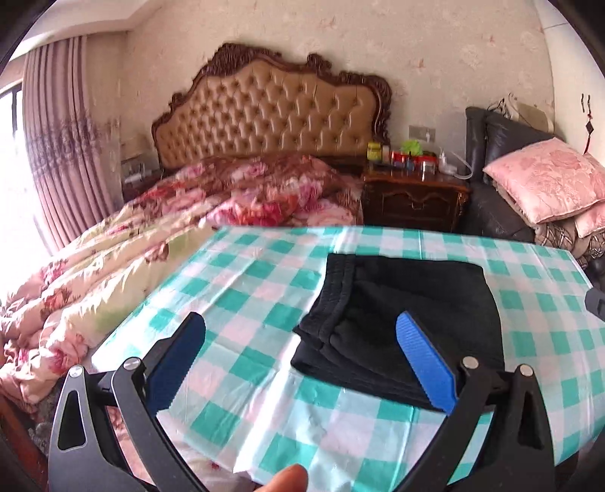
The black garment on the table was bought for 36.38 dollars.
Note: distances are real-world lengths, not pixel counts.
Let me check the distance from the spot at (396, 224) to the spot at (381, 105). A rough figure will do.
0.73 meters

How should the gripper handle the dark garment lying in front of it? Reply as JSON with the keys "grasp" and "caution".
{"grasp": "pinch a folded edge of the fabric between the two jaws", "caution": "lift gently so the cover underneath is not pulled along"}

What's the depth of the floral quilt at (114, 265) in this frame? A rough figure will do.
0.67 meters

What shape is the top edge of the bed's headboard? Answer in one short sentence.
It is a curved arch with carved, scalloped trim.

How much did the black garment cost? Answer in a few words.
36.38 dollars

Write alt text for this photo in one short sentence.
A two-jawed gripper faces folded black clothing on a checked table cover in a bedroom with an ornate bed.

